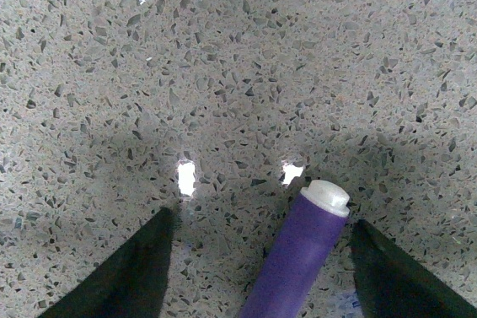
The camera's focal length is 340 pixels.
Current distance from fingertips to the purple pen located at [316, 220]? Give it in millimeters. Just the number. 17
